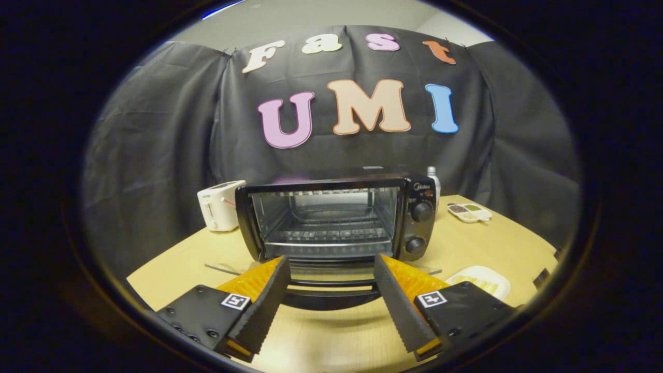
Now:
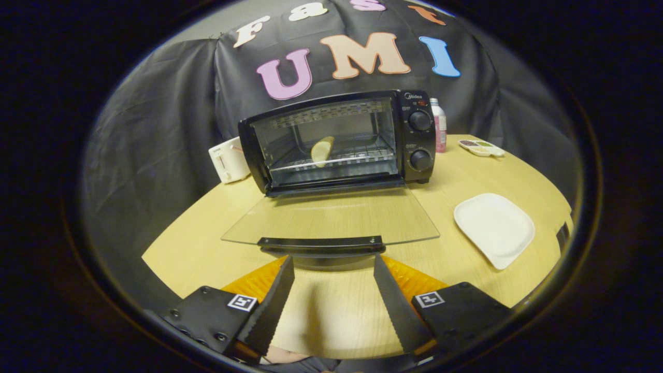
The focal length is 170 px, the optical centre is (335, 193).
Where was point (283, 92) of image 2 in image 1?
[280, 139]
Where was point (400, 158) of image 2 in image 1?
[396, 244]
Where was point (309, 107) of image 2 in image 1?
[311, 188]
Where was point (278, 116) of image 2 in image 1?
[278, 191]
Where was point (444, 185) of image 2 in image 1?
[432, 260]
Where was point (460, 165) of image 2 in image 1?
[448, 235]
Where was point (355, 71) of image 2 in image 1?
[356, 127]
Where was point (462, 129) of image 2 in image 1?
[451, 190]
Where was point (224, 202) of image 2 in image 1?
[208, 249]
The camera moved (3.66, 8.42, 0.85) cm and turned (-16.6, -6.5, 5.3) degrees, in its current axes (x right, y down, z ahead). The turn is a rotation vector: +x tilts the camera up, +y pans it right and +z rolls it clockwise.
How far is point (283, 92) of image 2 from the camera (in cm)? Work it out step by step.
Same point in image 1: (280, 139)
Lens distortion: too large to triangulate
Depth by eye ≈ 68.0 cm
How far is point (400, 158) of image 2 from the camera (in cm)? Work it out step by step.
Same point in image 1: (396, 244)
Lens distortion: too large to triangulate
Depth by eye ≈ 28.9 cm
